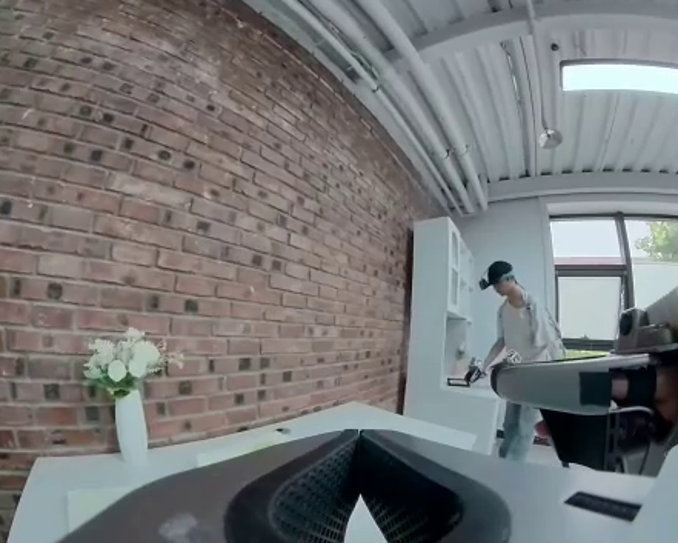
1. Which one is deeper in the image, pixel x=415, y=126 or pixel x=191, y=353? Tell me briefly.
The more distant is pixel x=415, y=126.
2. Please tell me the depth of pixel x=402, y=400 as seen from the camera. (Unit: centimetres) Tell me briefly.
144 centimetres, roughly.
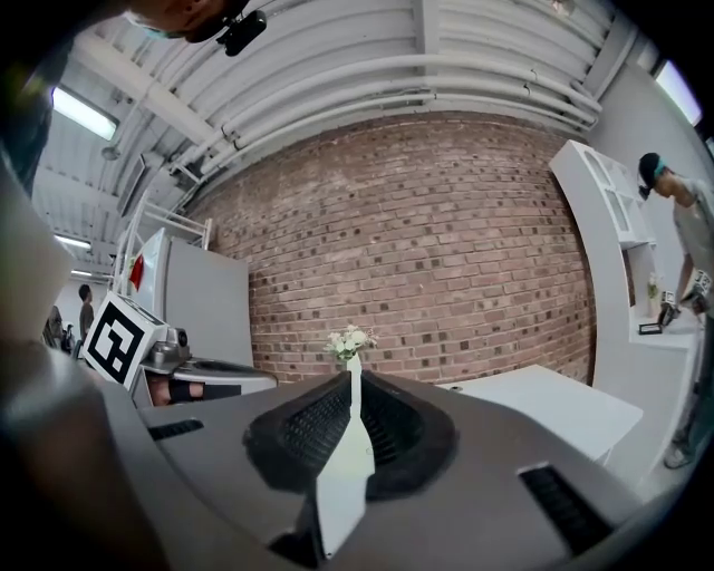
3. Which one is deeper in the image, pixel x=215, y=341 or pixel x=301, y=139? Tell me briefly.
The more distant is pixel x=301, y=139.
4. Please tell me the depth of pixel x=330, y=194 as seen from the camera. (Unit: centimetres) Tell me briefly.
93 centimetres, roughly.
